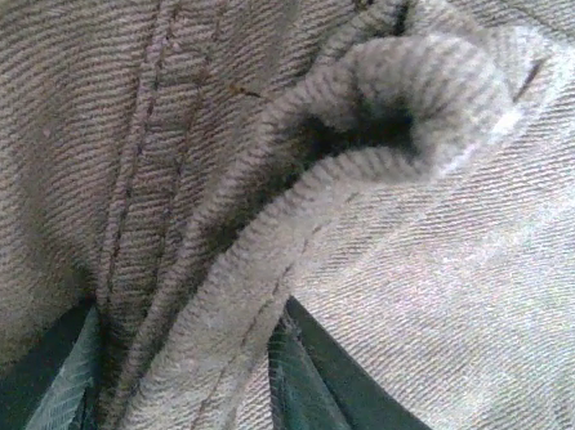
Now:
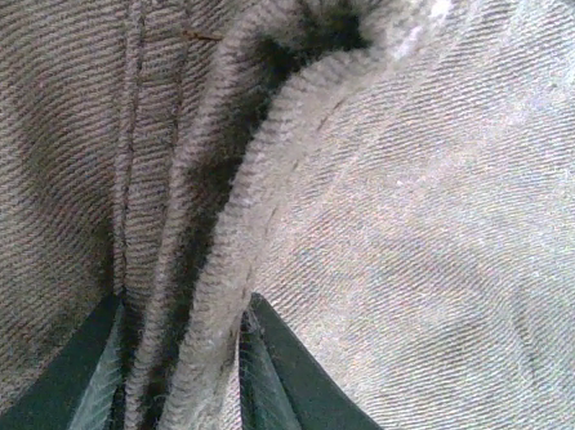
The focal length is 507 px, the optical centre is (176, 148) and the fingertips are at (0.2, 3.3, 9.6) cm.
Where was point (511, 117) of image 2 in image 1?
[573, 200]
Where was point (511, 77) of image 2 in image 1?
out of view
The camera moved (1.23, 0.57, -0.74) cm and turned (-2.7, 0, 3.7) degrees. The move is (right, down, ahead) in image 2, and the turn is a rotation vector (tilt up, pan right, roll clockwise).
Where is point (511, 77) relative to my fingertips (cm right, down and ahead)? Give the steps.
Match in image 1: out of view, so can't triangulate
Depth ≈ 11.8 cm
Right of the camera = (x - centre x) × depth / focal length = (511 - 176) × 11.8 / 507 = 7.8 cm
Down from the camera = (y - centre y) × depth / focal length = (77 - 148) × 11.8 / 507 = -1.7 cm
From the fingertips = (right, down, depth) - fingertips = (7.8, -1.7, 11.8) - (0.2, 3.3, 9.6) = (7.6, -5.0, 2.2) cm
If I closed now, would that point be between the fingertips? no
